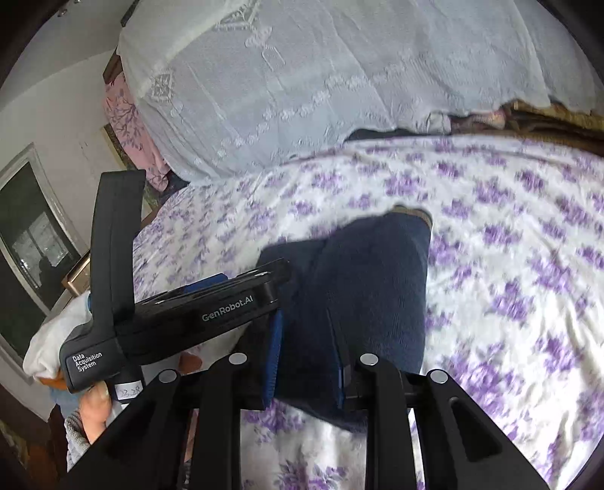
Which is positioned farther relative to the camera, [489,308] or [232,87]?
[232,87]

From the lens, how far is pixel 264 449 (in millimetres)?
140

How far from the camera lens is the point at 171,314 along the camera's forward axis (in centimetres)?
8.5

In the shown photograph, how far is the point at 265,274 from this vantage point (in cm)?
11.8

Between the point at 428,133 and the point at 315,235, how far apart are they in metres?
0.417

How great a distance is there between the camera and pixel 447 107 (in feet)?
1.268

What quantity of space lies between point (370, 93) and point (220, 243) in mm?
517

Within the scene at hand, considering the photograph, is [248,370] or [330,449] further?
[330,449]

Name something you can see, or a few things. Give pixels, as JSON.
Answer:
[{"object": "dark window", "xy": [26, 234]}]

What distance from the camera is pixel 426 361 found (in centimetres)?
15.5

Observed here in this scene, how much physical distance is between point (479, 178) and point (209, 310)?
1.307 ft

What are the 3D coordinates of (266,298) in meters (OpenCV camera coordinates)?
(-0.019, 0.021, 0.116)

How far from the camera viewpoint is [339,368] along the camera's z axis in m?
0.077

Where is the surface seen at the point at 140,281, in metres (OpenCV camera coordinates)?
(-0.415, 0.064, 0.484)

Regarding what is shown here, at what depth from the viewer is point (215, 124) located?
0.695 metres

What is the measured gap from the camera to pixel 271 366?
8.0 cm

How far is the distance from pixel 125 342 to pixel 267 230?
33.6 cm

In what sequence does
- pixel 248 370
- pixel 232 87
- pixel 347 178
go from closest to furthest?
1. pixel 248 370
2. pixel 347 178
3. pixel 232 87
